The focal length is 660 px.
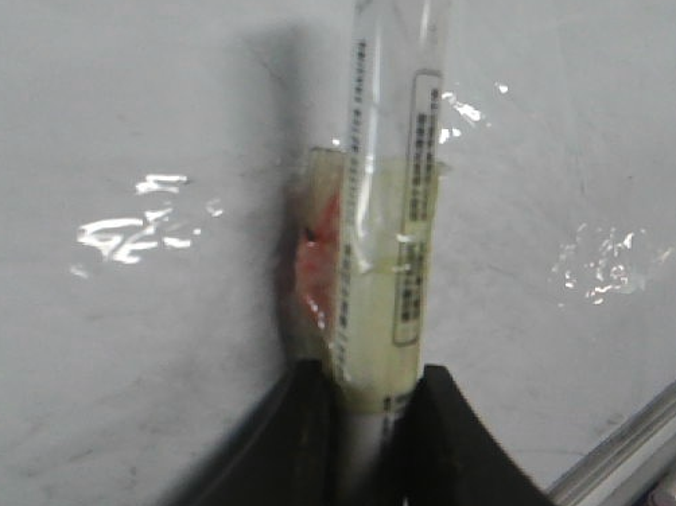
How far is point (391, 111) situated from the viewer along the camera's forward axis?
9.1 centimetres

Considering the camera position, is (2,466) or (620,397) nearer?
(2,466)

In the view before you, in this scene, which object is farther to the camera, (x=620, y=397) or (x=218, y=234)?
(x=620, y=397)

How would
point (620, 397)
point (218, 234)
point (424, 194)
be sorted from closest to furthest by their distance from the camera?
point (424, 194), point (218, 234), point (620, 397)

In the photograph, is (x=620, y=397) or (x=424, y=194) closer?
(x=424, y=194)

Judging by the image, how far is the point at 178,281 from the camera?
113 millimetres

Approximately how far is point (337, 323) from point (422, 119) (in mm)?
34

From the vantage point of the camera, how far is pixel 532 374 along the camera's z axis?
0.567ft

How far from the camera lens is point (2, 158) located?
0.321 feet

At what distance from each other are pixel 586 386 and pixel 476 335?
4.9cm

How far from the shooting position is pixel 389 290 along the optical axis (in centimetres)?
9.7

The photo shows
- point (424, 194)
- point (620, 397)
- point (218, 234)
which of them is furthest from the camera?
point (620, 397)

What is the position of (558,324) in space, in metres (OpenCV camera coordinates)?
(0.060, 0.020, 0.179)

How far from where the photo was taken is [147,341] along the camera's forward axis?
11.1 centimetres

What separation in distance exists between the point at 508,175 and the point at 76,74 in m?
0.104

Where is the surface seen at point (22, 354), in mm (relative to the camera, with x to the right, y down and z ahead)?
(-47, 15, 102)

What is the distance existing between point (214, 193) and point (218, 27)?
0.029 m

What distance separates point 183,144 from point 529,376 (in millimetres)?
109

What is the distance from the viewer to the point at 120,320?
0.355 feet

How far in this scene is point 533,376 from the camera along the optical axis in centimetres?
17.3

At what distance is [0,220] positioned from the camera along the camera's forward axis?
0.098 m

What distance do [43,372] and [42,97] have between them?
41 millimetres

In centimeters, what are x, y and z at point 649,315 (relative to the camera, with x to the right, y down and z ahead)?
(9.8, 2.0, 20.6)
